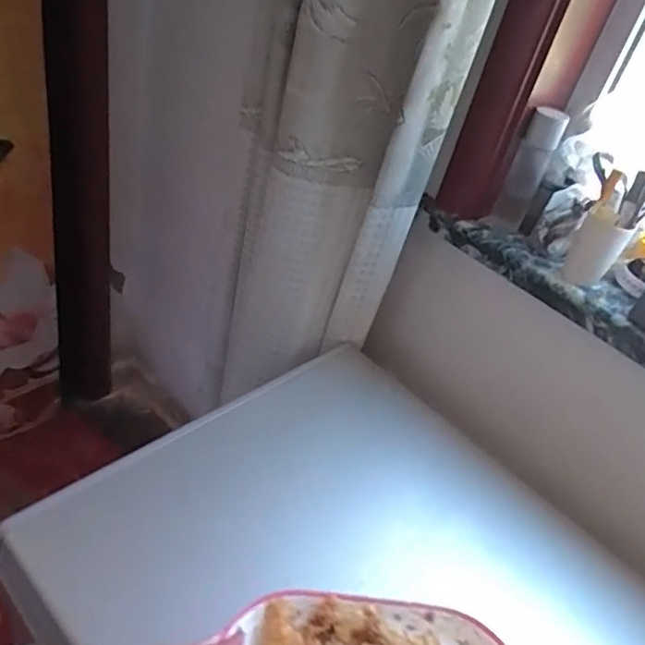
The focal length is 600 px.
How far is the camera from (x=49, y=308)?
1510 mm

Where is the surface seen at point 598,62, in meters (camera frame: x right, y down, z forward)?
(0.375, -0.354, 0.813)

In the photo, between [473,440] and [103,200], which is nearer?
[473,440]

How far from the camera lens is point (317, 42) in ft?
2.270

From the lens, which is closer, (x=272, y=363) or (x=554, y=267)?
(x=554, y=267)

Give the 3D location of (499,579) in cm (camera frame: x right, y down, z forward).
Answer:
(27.5, 39.9, 92.6)

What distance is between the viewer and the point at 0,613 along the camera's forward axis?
4.590 feet

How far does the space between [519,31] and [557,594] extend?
80.9 cm

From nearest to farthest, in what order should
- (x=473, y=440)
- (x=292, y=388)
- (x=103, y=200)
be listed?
(x=292, y=388) < (x=473, y=440) < (x=103, y=200)

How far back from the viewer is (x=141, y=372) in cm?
192.3

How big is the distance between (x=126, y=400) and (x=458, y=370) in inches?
51.56

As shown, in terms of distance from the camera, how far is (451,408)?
973 millimetres

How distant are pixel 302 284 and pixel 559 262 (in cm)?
37.8

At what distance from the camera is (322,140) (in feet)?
2.598

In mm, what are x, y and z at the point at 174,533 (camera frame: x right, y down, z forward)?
(-198, 282, 797)

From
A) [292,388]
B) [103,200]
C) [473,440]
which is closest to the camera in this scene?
[292,388]

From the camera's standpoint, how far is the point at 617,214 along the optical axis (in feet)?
2.405

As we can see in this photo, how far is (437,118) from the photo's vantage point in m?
0.748

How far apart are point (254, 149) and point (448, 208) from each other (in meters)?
0.326

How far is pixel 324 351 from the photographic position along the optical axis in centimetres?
100.2

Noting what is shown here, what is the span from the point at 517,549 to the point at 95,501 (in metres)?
0.629

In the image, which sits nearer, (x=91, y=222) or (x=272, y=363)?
(x=272, y=363)

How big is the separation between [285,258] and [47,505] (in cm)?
47.1
